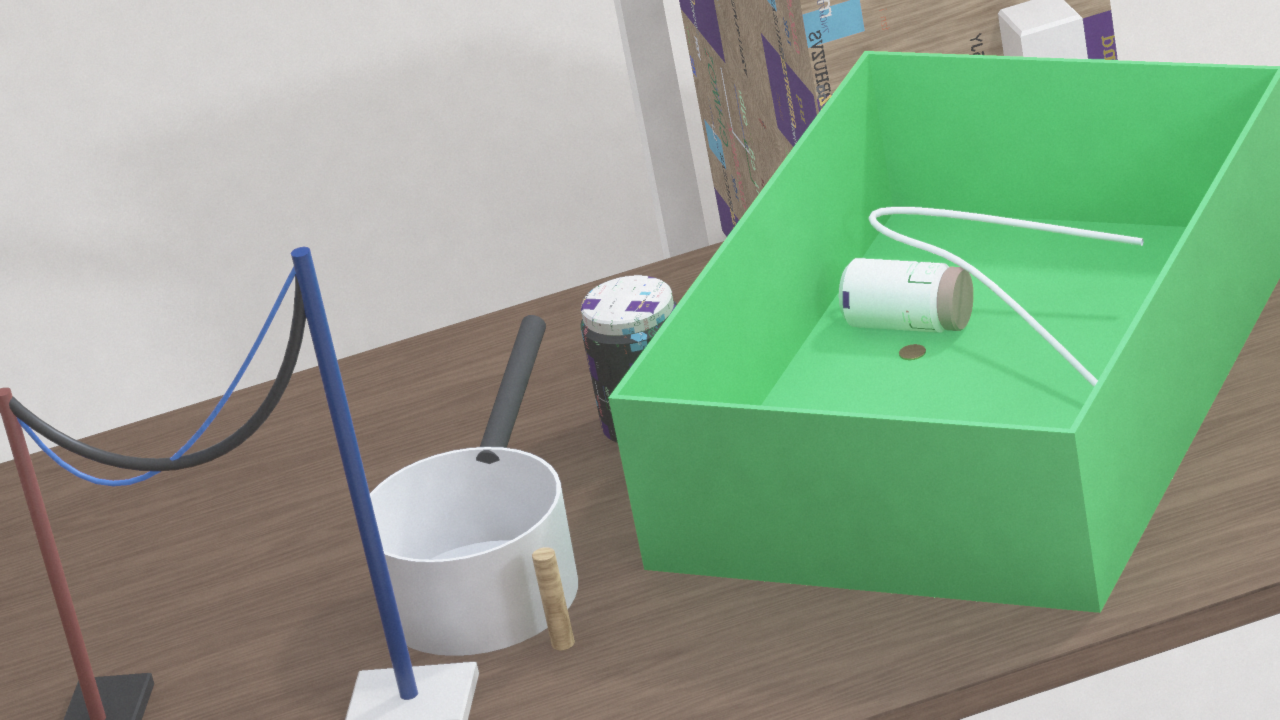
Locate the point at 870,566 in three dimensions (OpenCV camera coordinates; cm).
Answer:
(18.7, 16.7, 345.1)

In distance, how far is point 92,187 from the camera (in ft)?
19.538

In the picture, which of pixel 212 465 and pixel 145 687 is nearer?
pixel 145 687

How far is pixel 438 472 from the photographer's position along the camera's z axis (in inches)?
141.18

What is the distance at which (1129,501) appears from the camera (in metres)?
3.432

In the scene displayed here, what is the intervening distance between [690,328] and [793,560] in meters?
0.235

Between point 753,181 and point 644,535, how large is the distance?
5.800ft

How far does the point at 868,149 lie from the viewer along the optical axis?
3928 mm

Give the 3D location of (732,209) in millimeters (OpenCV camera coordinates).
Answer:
(118, -192, 5422)

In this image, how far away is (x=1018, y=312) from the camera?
12.181ft

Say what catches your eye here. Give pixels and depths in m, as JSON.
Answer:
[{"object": "jar", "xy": [905, 295], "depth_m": 3.763}, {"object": "pot", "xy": [472, 522], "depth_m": 3.613}]

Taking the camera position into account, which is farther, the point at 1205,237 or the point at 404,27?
the point at 404,27

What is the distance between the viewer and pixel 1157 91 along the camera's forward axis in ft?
12.505

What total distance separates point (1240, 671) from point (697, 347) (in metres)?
1.130

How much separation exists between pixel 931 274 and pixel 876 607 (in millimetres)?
426

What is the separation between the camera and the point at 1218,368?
3.628 metres

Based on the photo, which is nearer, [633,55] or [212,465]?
[212,465]

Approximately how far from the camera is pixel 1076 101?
3851 millimetres
